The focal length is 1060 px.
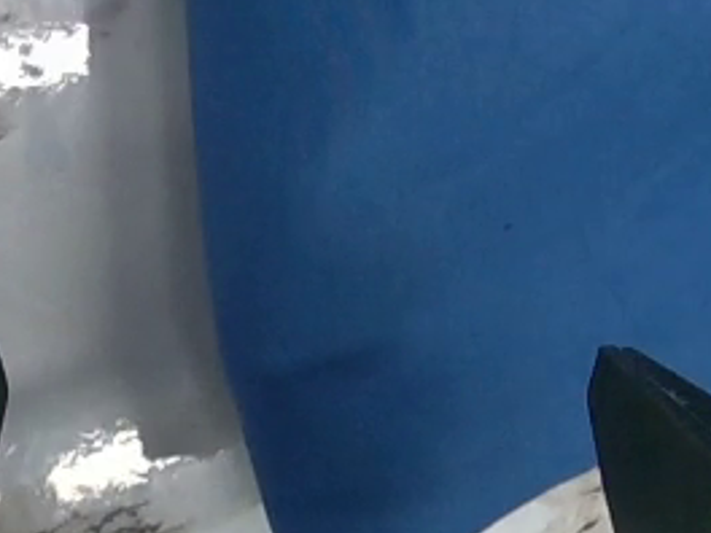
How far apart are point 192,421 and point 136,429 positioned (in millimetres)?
11

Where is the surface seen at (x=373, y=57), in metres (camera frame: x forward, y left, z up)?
(0.154, -0.002, 0.031)

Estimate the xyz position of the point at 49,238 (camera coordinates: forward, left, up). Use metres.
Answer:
(0.181, 0.053, 0.005)

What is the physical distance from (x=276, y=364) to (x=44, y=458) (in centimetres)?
5.2

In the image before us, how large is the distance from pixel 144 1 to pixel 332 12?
0.156ft

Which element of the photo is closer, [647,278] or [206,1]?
[206,1]

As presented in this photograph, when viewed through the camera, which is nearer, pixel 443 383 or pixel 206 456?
pixel 443 383

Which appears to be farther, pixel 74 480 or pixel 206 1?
pixel 74 480

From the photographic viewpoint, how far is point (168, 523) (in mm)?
199

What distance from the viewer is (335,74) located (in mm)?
154

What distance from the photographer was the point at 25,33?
6.88 inches

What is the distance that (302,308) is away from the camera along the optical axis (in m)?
0.162

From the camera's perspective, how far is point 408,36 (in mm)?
155

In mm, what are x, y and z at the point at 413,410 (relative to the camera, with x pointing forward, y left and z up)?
(172, -9, -23)

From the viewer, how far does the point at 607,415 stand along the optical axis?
0.474 ft

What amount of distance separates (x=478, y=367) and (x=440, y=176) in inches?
1.34

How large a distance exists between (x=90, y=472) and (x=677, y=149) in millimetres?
122

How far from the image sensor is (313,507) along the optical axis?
0.168 meters

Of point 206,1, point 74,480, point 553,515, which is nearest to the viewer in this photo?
point 206,1

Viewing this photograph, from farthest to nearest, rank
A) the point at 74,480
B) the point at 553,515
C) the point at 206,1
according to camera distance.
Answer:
1. the point at 553,515
2. the point at 74,480
3. the point at 206,1

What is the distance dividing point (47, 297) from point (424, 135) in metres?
0.072

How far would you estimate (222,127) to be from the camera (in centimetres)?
16.1

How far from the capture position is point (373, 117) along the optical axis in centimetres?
15.7
